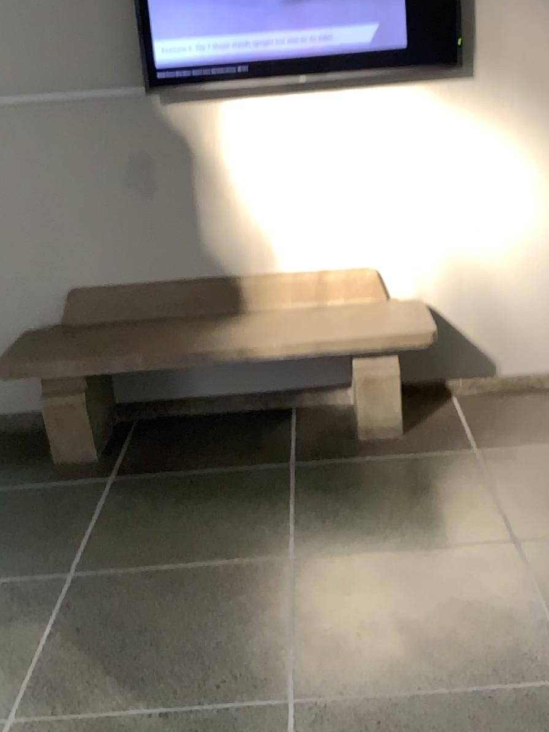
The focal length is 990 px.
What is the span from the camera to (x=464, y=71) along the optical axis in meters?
3.85

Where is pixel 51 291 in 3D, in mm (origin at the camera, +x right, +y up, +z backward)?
(-949, 317, -4205)

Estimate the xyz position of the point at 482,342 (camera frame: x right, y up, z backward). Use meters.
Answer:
(0.90, 0.10, -4.24)

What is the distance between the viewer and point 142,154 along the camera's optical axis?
401 centimetres

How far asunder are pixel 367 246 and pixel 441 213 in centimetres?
33

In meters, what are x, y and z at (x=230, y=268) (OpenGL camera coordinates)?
(-0.19, 0.41, -4.15)

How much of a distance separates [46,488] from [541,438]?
73.6 inches

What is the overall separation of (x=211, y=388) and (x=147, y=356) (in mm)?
329

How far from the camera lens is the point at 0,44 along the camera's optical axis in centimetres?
389

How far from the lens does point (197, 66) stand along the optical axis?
12.5 ft

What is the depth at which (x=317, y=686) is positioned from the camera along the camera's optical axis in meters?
2.48

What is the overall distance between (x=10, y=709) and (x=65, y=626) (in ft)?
1.14

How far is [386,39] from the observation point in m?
3.75

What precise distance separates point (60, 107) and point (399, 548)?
2.23 m

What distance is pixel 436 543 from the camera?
3.07 metres

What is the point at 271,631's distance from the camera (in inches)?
107

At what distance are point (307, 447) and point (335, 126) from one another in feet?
4.25

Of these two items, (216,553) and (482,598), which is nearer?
(482,598)

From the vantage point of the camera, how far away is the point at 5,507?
142 inches
